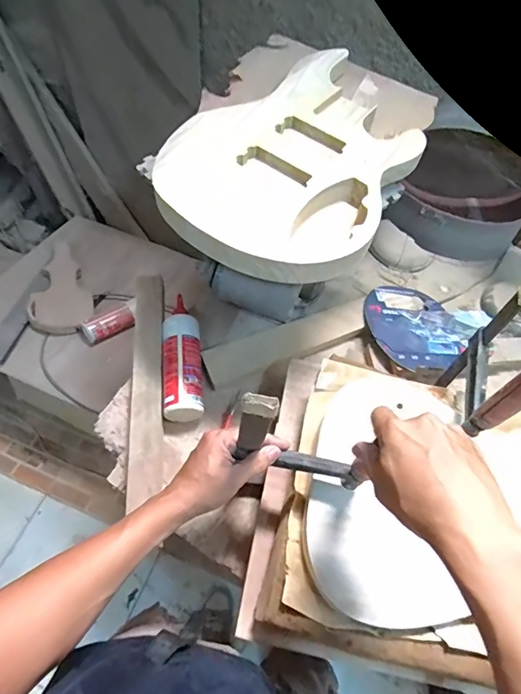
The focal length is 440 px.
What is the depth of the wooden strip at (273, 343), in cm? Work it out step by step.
Edge pixels: (206, 372), (363, 319)
True span ≈ 30.8 cm
Span in pixels = sqrt((363 - 206)^2 + (372 - 319)^2) = 166 px
Distance from the camera = focal length * true span / span in pixels = 440 * 30.8 / 166 = 81.6 cm
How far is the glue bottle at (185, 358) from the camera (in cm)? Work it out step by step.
Edge pixels: (179, 294), (183, 423)
True span ≈ 22.6 cm
Span in pixels = sqrt((183 - 179)^2 + (423 - 294)^2) = 129 px
Distance from the camera = focal length * true span / span in pixels = 440 * 22.6 / 129 = 77.1 cm
